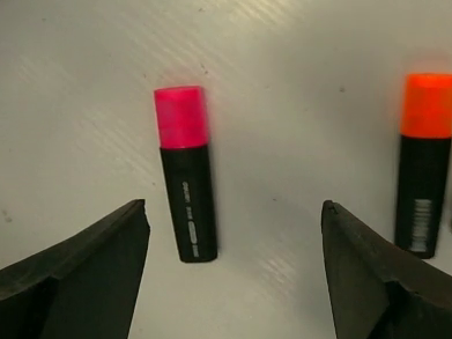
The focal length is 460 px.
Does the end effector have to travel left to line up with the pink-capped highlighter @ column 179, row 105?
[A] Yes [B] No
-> A
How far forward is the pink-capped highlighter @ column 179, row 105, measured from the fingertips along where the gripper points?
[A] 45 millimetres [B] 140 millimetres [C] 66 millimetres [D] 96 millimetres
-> D
